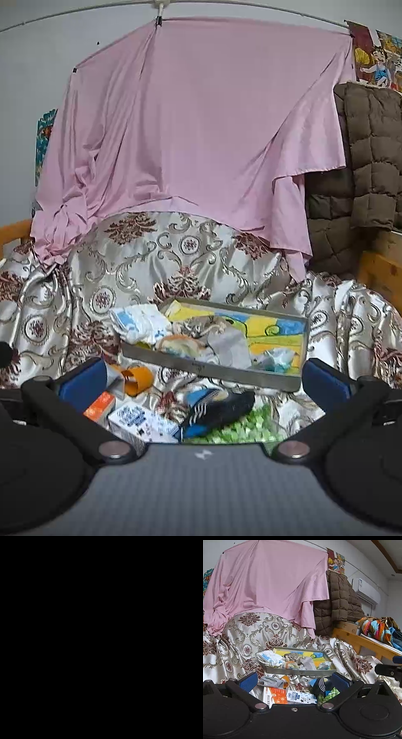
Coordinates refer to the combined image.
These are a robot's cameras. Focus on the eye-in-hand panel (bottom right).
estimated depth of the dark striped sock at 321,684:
0.397 m.
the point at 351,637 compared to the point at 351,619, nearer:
The point at 351,637.
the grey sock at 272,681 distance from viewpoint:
0.381 m.
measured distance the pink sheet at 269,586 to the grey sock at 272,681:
1.006 m.
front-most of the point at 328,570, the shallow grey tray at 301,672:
The shallow grey tray at 301,672.
